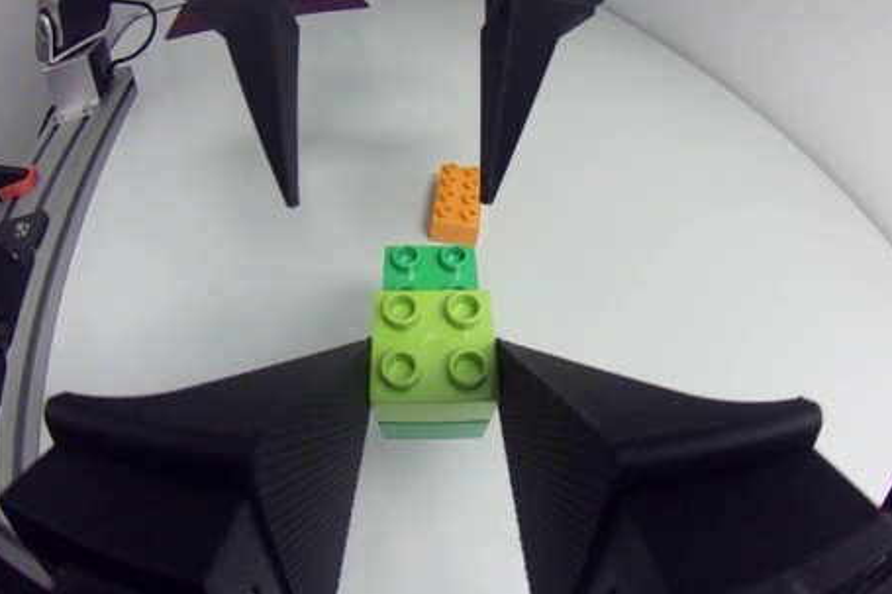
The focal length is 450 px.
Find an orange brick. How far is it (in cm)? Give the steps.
Location: (455, 204)
Endpoints: (433, 201), (481, 207)
Span in pixels = √((481 - 433)² + (207 - 201)²) = 48 px
True span ≈ 3.3 cm
Depth = focal length × true span / span in pixels = 450 × 3.3 / 48 = 30.9 cm
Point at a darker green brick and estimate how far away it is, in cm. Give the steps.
Location: (424, 267)
Endpoints: (385, 267), (475, 267)
Span in pixels = 475 - 385 = 90 px
True span ≈ 3.0 cm
Depth = focal length × true span / span in pixels = 450 × 3.0 / 90 = 15.0 cm
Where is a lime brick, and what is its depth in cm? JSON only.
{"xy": [436, 349], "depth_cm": 11.5}
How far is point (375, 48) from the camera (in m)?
0.542
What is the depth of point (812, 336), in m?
0.260
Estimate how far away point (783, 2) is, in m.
0.457
